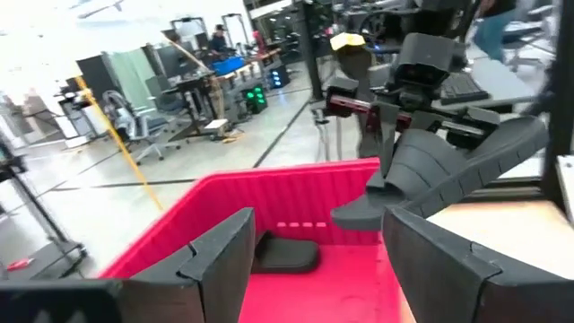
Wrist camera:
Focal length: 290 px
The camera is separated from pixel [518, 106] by 96.4cm.
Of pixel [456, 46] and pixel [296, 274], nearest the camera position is pixel [456, 46].
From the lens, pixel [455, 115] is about 30.9cm away.
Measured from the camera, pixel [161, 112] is 507.7cm away.
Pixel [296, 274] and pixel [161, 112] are 513.2cm apart.
